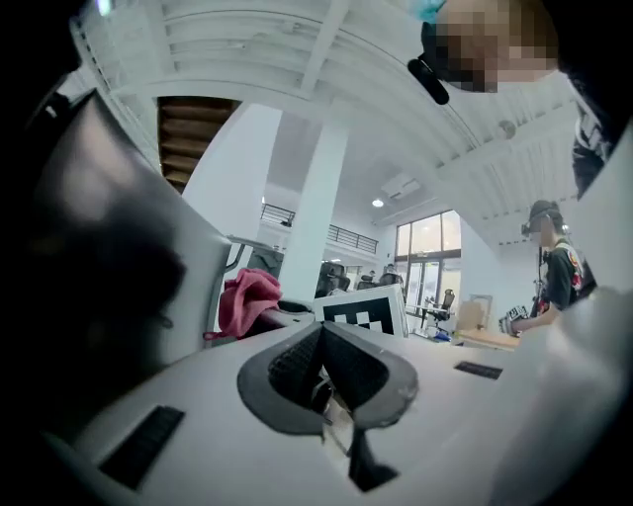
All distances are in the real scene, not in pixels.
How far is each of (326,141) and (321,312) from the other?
4.203 feet

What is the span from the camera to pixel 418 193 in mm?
5315

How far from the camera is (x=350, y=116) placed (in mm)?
1171

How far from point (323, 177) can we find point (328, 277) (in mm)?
1349

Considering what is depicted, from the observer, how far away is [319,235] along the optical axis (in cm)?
92.2

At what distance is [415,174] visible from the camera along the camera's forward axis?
5.481 ft

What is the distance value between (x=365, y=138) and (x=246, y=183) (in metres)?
1.873

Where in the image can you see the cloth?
[244, 298]

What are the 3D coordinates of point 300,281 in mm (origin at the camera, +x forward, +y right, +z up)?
(856, -117, -183)

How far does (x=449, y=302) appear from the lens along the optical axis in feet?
10.242

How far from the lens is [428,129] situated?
3.955ft

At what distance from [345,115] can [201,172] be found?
1.395m

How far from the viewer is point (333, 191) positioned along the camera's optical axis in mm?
990

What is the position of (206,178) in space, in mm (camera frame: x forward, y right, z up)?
(1005, -957, 602)

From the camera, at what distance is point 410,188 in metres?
5.267

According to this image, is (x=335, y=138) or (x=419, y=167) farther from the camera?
(x=419, y=167)

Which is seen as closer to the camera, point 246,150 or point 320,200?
point 320,200

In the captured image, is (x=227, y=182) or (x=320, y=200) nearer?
(x=320, y=200)
